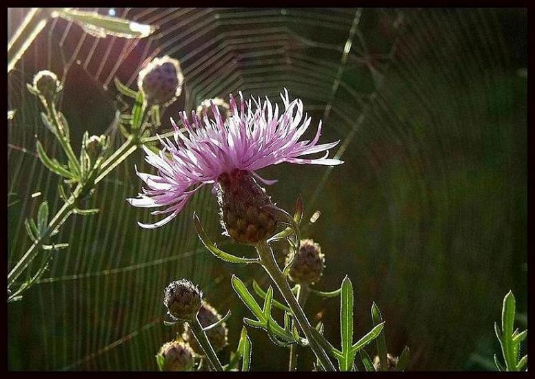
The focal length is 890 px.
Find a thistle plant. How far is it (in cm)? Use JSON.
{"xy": [253, 214], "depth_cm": 19.2}
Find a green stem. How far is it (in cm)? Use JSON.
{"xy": [72, 199], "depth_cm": 21.4}
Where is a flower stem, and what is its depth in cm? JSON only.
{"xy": [291, 302], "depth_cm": 17.7}
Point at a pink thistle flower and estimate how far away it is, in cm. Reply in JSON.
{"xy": [226, 151], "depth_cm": 19.1}
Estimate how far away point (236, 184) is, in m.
0.20
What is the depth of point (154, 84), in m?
0.27
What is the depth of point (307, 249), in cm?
23.1
